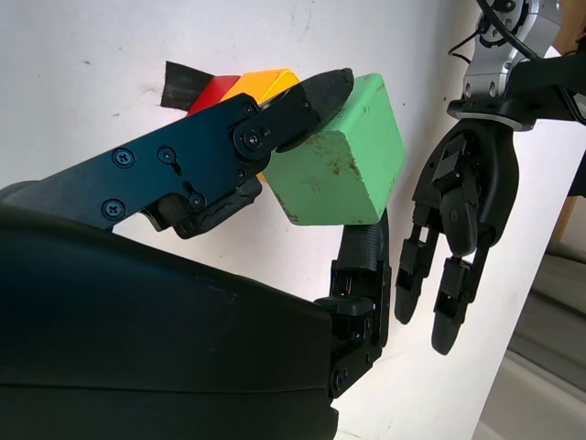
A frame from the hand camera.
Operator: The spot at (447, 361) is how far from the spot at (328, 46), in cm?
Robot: 53.5 cm
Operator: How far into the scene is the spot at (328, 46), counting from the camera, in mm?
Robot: 299 mm
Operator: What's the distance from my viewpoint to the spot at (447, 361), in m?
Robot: 0.601 m
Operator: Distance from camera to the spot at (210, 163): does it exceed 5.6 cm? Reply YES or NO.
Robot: YES
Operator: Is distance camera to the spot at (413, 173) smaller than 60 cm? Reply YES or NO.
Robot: YES
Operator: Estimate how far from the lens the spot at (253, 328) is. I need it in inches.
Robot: 2.8 in
